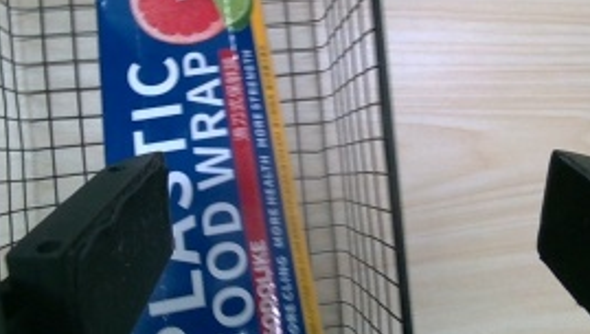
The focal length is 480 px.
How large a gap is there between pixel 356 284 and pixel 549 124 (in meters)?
0.143

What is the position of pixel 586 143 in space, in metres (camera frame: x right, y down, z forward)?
(0.170, -0.013, 0.270)

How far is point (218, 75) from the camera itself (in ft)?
0.448

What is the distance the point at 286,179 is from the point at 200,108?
0.031 m

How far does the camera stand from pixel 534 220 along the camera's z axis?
26.3 cm

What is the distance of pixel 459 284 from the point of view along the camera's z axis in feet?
0.836

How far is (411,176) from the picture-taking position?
0.250 metres

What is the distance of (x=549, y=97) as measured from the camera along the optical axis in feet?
0.872

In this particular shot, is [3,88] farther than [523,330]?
No

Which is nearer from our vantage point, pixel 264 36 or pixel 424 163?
pixel 264 36

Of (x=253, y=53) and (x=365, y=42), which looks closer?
(x=253, y=53)

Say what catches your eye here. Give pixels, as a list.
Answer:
- black wire basket (360, 104)

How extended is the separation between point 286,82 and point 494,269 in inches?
5.97

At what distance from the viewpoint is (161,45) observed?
13.7 cm

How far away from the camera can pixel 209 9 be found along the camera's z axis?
14.2cm

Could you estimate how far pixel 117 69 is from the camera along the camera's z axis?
0.134m

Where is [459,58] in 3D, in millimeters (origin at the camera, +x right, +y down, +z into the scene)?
(90, -59, 255)
